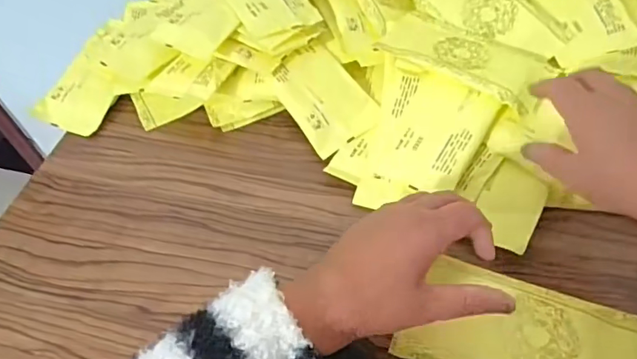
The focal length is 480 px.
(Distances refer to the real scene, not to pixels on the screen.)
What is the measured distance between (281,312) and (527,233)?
237 mm

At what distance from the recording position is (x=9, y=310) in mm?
425

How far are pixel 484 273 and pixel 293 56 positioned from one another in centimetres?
32.0

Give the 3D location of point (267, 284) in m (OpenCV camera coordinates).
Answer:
(-0.032, 0.066, 0.303)

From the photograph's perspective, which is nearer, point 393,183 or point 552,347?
point 552,347

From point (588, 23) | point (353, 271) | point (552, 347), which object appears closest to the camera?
point (353, 271)

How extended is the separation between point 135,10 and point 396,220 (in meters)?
0.51

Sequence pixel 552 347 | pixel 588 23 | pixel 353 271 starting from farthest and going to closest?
pixel 588 23 > pixel 552 347 > pixel 353 271

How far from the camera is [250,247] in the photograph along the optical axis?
0.45 m

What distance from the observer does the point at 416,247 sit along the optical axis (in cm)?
30.2

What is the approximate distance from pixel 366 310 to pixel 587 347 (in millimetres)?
177

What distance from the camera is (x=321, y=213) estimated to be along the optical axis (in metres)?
0.46

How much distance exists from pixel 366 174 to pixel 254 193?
0.11 m

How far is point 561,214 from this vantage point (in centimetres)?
42.2

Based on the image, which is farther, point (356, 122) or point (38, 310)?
point (356, 122)

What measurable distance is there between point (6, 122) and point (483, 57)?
4.624ft

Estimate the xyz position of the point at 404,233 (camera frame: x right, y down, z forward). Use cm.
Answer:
(5.5, 3.5, 30.8)

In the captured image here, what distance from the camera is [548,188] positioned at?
43.6 centimetres

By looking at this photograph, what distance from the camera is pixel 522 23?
0.53 meters

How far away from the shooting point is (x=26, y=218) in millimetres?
497

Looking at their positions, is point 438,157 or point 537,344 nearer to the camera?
point 537,344

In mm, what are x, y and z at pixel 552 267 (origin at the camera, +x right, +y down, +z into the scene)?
(199, 75, 404)

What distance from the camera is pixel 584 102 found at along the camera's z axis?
0.36 metres
